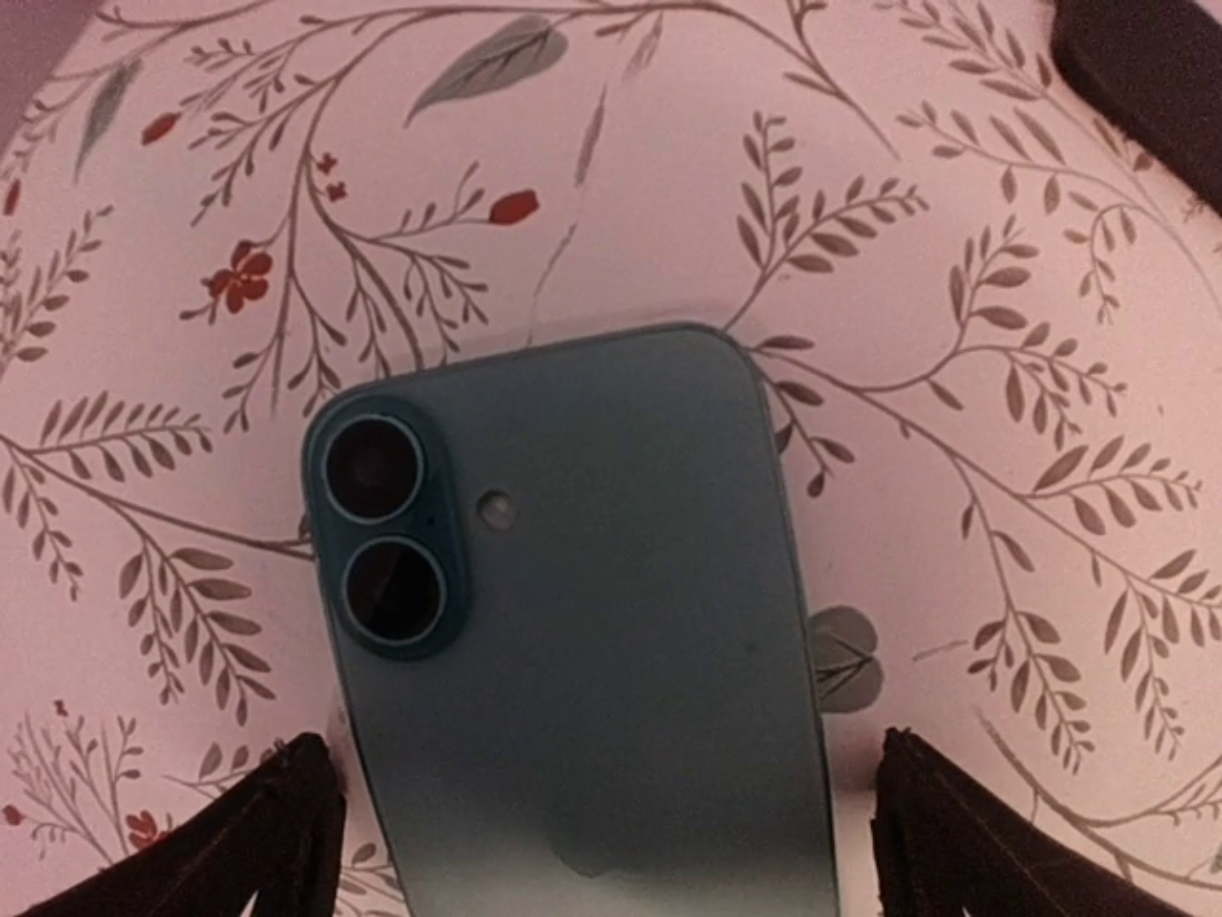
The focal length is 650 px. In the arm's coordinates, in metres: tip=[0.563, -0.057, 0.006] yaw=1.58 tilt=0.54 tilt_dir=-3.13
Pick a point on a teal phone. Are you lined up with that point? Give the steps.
Teal phone: at (558, 568)
Where the gripper would land: (607, 778)
Offset right in the image ≈ -0.007 m
Offset up in the image ≈ 0.034 m
Image right, in the arm's axes = (cos(yaw), sin(yaw)) = (cos(1.58), sin(1.58)) = (-0.009, 1.000)
Image up, in the arm's axes = (-sin(yaw), cos(yaw)) = (-1.000, -0.009)
Move = offset right × image right + offset up × image up = -0.007 × (-0.009, 1.000) + 0.034 × (-1.000, -0.009) = (-0.034, -0.007) m
Target = tip + move = (0.563, -0.057) + (-0.034, -0.007) = (0.529, -0.064) m
Distance to move = √((-0.034)² + (-0.007)²) = 0.035 m
Lined up (within 0.02 m)? 0.035 ≥ 0.02, so no
